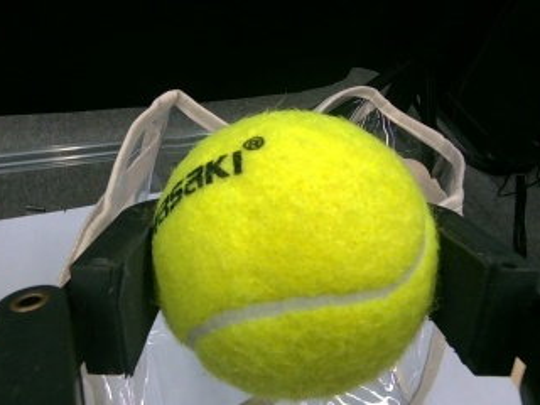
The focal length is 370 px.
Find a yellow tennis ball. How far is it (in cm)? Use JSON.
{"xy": [294, 253], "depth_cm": 6.3}
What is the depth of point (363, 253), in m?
0.06
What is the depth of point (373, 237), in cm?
6.4
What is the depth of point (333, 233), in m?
0.06
